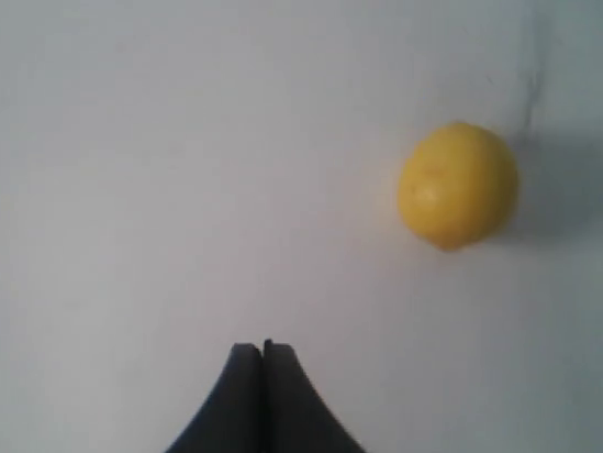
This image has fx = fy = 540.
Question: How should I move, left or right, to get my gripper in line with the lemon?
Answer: Right, no doubt.

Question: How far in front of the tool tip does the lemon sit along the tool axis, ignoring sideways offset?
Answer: Approximately 13.5 centimetres.

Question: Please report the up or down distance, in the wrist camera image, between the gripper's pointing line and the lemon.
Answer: Looks like 1.0 centimetres up.

